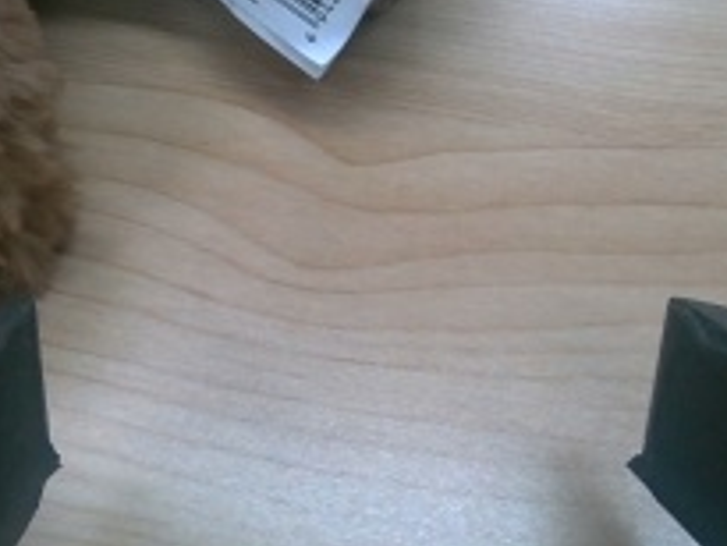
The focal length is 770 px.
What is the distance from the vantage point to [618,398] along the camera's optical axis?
4.87 inches

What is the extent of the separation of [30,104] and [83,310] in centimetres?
3.5

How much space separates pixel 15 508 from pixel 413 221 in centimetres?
8.6

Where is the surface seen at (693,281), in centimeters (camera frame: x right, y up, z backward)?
(5.5, -0.2, -13.5)

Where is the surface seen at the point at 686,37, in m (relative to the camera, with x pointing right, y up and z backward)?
(0.067, 0.049, -0.170)

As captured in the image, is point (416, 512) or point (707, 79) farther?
point (707, 79)

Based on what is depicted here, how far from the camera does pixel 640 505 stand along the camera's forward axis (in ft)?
0.37

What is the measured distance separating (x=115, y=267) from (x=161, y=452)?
0.120 ft

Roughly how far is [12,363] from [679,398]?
74 millimetres

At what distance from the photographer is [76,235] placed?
0.452ft

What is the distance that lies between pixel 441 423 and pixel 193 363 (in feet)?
0.13

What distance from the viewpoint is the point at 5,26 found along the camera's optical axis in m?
0.12

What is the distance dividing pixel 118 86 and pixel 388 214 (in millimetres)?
65

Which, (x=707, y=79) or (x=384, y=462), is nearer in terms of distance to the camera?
(x=384, y=462)

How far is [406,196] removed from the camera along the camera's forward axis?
0.14 meters

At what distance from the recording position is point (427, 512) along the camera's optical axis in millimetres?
113

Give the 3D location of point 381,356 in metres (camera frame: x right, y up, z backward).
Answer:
(0.003, -0.014, -0.126)

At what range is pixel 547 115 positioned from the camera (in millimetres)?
157

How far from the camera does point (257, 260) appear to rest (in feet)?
0.45

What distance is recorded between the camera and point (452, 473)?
116 millimetres
